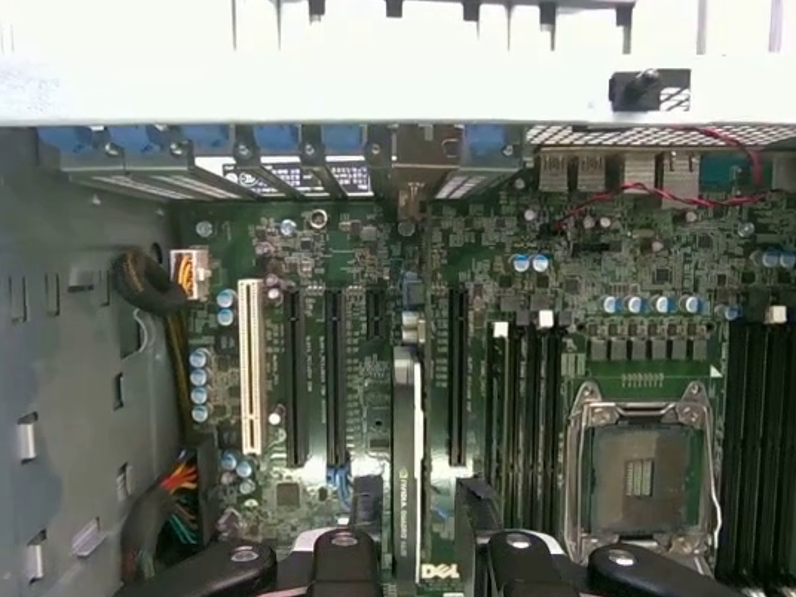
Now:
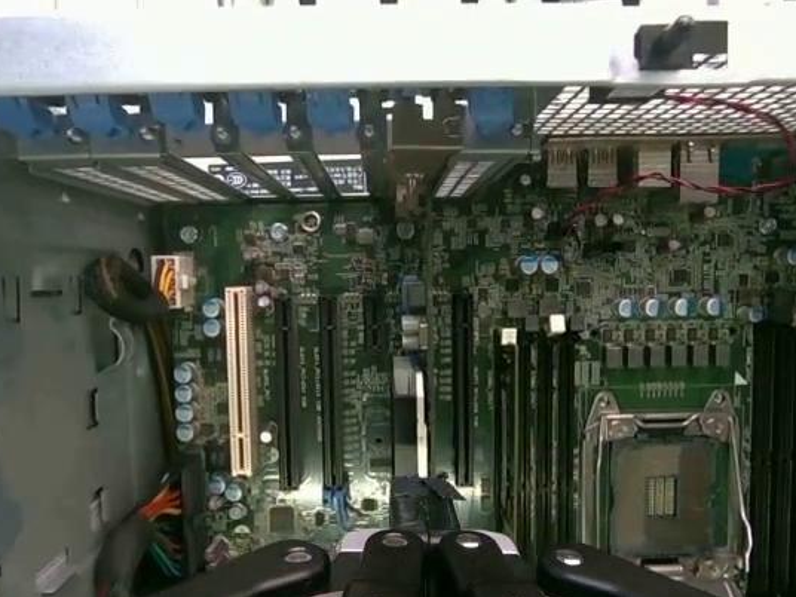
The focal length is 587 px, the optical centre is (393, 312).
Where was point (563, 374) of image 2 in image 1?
[551, 365]
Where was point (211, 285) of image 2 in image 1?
[225, 277]
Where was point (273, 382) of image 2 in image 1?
[282, 367]
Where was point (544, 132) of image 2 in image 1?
[536, 142]
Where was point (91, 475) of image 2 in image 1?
[117, 452]
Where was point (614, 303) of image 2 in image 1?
[599, 300]
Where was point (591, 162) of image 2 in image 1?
[581, 169]
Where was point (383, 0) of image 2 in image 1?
[389, 13]
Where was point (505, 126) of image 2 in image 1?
[497, 148]
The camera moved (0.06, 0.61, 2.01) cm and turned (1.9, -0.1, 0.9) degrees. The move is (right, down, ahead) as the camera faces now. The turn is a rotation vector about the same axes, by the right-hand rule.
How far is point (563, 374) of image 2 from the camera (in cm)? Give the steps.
In image 1: (551, 365)
Lens distortion: small
Corrected for the turn = (551, 365) rotated by (-1.9, 0.1, -0.9) degrees = (554, 382)
Shift in x = 554 - 563 = -9 px, too small to triangulate
Estimated depth: about 27.3 cm
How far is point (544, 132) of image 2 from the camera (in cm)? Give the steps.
In image 1: (536, 142)
Lens distortion: small
Corrected for the turn = (536, 142) rotated by (-1.9, 0.1, -0.9) degrees = (533, 161)
Shift in y = 161 - 132 = 29 px
Pixels from centre = 161 - 312 = -151 px
Depth = (focal length * move down - pixels from centre * move ahead) / shift = (587 * 0.61 - (-151) * 2.01) / 29 = (358.07 - (-303.51)) / 29 = 661.58 / 29 = 22.8 cm
